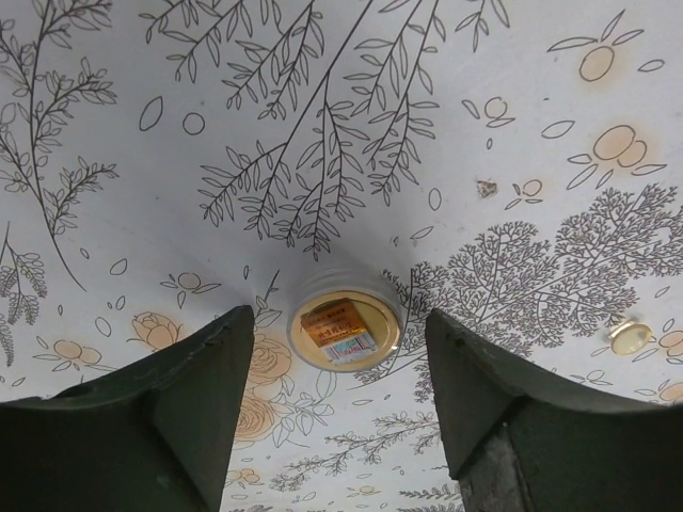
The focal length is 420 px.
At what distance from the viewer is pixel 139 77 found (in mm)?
107

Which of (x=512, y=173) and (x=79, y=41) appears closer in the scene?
(x=79, y=41)

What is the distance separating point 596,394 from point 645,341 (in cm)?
12.1

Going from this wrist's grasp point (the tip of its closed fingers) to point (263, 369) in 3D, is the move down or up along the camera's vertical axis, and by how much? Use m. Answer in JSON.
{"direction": "down", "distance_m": 0.026}

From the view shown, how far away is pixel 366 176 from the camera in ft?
0.404

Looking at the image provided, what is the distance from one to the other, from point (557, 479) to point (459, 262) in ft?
0.287

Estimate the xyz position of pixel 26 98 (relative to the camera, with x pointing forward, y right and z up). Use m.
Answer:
(0.109, -0.084, 0.043)

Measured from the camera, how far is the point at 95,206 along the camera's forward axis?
5.01 inches

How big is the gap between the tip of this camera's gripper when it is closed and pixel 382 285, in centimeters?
1.9

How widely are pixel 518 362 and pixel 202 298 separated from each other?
0.106 meters

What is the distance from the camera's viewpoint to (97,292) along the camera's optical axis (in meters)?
0.146

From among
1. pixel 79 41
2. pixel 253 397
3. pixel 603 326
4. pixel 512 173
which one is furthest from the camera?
pixel 253 397

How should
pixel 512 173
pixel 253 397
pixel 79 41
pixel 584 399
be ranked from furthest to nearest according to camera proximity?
pixel 253 397
pixel 512 173
pixel 79 41
pixel 584 399

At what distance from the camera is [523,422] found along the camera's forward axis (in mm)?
67

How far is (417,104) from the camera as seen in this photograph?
0.111m

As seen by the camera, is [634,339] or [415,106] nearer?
[415,106]

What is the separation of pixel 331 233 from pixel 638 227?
0.330ft

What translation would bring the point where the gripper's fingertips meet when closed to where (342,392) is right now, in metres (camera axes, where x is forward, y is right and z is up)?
(0.030, 0.001, -0.038)

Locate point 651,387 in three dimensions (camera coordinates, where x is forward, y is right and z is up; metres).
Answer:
(0.182, 0.136, -0.056)

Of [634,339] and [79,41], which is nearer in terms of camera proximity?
[79,41]

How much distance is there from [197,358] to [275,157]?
0.060 metres

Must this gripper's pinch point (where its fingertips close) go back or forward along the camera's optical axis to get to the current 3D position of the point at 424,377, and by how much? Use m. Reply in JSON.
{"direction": "forward", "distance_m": 0.025}

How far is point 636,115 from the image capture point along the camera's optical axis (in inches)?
4.49

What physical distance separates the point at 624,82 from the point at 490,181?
4.2 centimetres

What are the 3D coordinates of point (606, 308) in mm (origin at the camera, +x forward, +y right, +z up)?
(154, 99, -18)

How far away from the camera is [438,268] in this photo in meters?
0.143

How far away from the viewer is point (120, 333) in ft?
0.517
